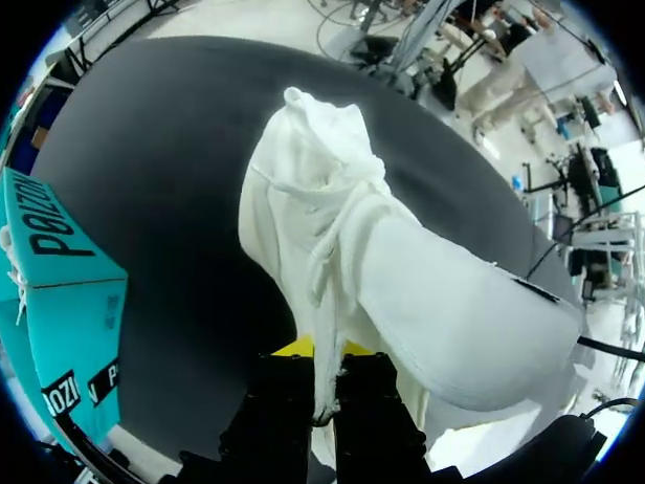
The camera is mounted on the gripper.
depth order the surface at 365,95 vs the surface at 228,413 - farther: the surface at 365,95
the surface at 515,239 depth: 11.3 inches
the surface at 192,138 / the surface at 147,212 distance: 4.0 inches
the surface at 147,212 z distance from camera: 7.8 inches
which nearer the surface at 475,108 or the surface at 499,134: the surface at 475,108
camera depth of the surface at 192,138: 8.4 inches
